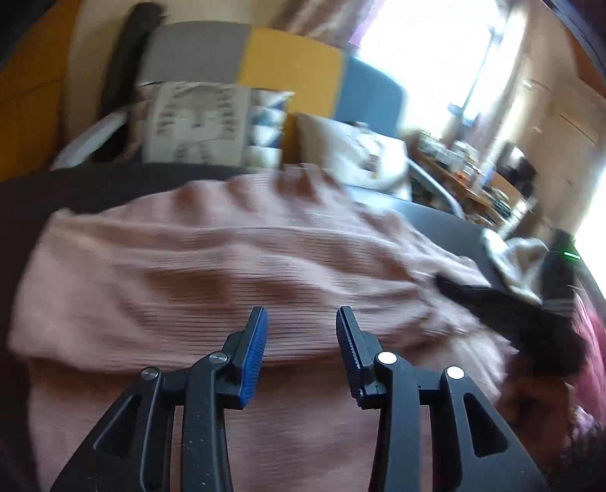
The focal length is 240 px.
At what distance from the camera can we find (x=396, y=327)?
0.540ft

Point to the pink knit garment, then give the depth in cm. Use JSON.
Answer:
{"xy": [211, 257], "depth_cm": 17.1}

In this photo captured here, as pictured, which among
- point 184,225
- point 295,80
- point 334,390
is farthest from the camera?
point 295,80

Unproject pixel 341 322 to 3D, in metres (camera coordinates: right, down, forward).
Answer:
(0.018, 0.036, 0.106)

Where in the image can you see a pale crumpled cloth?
(514, 261)

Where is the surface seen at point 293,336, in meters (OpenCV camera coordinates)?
(-0.006, 0.058, 0.143)

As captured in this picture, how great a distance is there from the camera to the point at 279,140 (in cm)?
74.3

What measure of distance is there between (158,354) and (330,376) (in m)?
0.118

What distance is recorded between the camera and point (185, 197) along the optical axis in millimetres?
229

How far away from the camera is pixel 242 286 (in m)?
0.158

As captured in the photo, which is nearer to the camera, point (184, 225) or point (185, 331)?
point (185, 331)

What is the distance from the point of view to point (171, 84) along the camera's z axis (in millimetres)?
517

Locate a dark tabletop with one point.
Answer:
(94, 185)

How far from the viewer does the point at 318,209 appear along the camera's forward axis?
30.1 centimetres

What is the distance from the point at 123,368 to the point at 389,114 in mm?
1165

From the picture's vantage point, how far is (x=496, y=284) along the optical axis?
15.32 inches

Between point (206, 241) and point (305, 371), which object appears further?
point (206, 241)

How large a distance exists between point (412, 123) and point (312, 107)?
834 mm

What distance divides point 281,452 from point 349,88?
103.4 centimetres

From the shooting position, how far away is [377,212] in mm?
340
